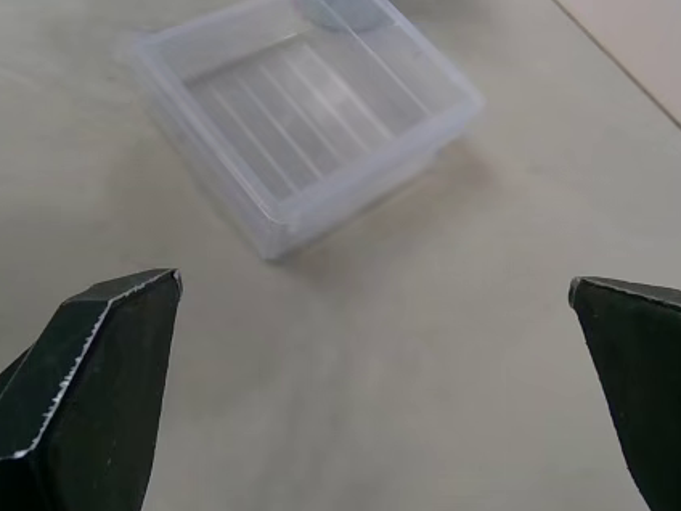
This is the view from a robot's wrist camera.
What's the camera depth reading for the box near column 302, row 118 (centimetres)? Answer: Roughly 26.6 centimetres.
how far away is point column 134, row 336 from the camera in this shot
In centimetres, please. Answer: Close to 8.0 centimetres.
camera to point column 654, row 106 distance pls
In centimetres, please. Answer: About 32.3 centimetres from the camera.
